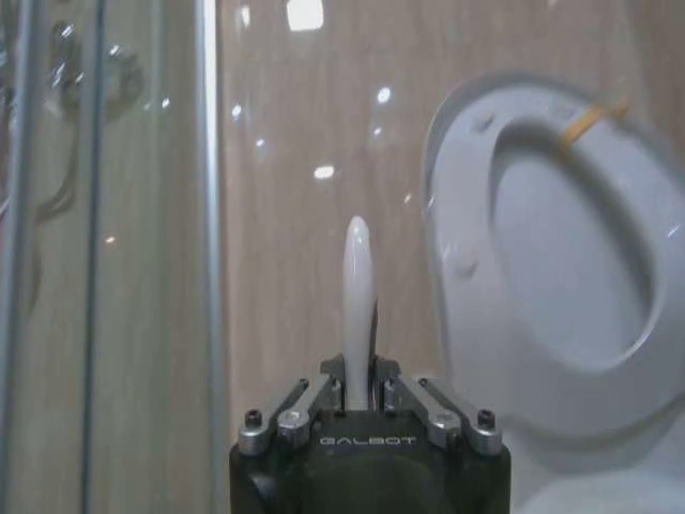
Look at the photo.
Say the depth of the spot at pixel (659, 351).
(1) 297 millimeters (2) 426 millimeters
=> 2
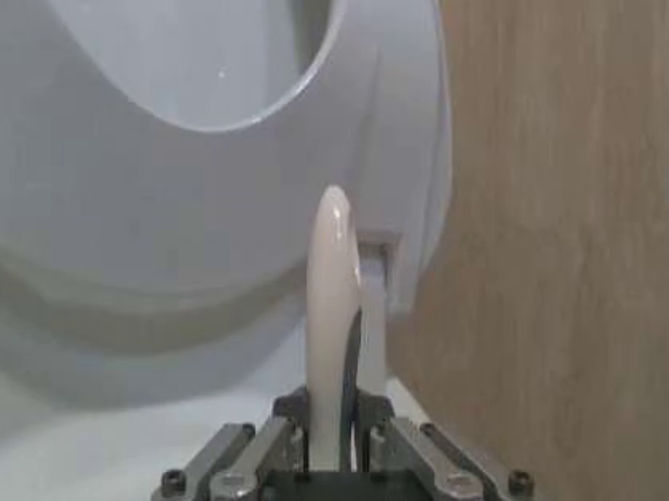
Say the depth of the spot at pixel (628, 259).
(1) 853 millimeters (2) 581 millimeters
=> 2
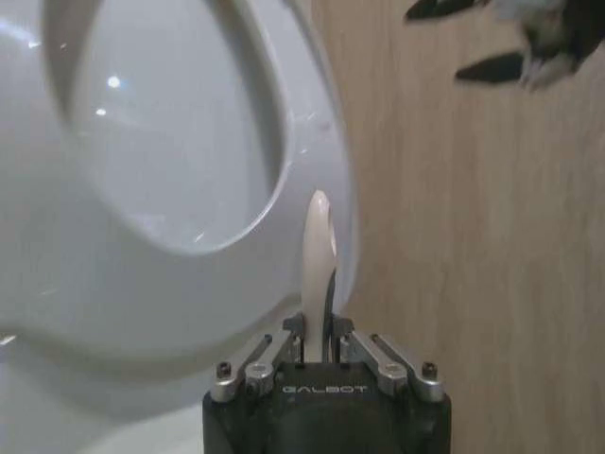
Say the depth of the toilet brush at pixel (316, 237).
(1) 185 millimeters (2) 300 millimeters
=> 1
